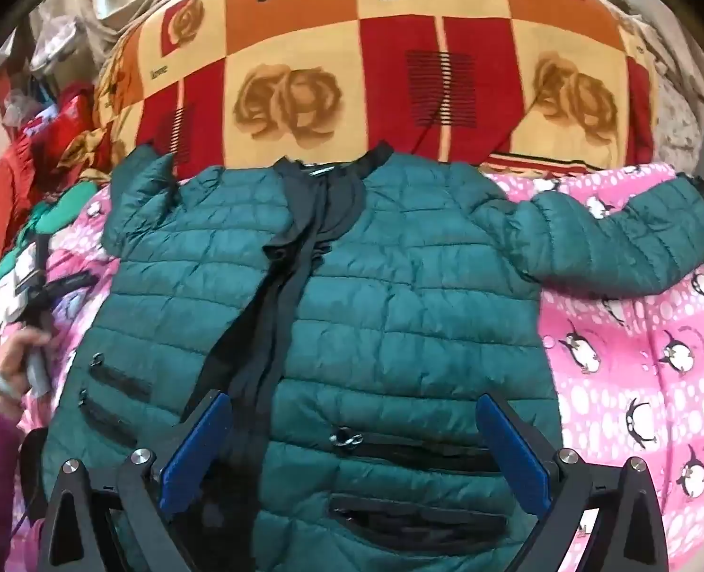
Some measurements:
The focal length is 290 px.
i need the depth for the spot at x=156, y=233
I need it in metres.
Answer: 0.302
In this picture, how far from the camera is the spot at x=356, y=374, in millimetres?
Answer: 185
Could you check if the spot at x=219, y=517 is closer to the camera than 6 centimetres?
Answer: no
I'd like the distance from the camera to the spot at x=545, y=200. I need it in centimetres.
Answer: 24.2
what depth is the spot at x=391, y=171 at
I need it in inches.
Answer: 14.0
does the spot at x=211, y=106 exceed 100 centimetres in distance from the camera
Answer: no
